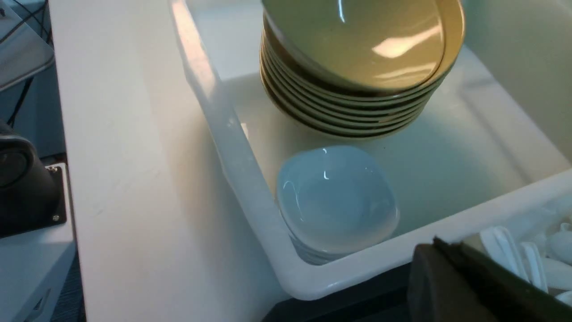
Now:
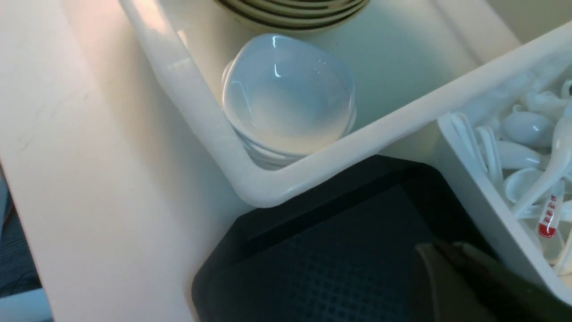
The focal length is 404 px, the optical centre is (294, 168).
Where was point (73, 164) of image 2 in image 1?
[135, 235]
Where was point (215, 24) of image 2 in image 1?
[276, 123]
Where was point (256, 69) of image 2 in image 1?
[309, 166]
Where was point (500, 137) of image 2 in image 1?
[547, 255]
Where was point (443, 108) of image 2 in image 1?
[485, 223]
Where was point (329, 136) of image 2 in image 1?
[371, 236]
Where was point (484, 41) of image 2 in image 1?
[531, 157]
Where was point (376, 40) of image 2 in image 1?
[423, 148]
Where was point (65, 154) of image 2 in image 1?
[131, 225]
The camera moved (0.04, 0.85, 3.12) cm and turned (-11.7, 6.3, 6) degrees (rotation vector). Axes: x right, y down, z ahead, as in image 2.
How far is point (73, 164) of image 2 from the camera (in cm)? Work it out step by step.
Match in image 1: (135, 235)
Lens distortion: small
Corrected for the turn = (135, 235) rotated by (11.7, -6.3, -6) degrees = (88, 172)
Parallax in x = 88 - 73 = 15 px
Pixels from centre = 88 - 294 = -206 px
Depth = (focal length * move right - pixels from centre * move ahead) / parallax = (404 * 0.04 - (-206) * 3.12) / 15 = (16.16 - (-642.72)) / 15 = 658.88 / 15 = 43.9 cm
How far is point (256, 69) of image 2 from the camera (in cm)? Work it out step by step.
Match in image 1: (309, 166)
Lens distortion: small
Corrected for the turn = (309, 166) rotated by (11.7, -6.3, -6) degrees = (260, 83)
Parallax in y = 83 - 69 = 14 px
Pixels from centre = 83 - 168 = -85 px
Depth = (focal length * move down - pixels from centre * move ahead) / parallax = (404 * 0.85 - (-85) * 3.12) / 14 = (343.4 - (-265.2)) / 14 = 608.6 / 14 = 43.5 cm
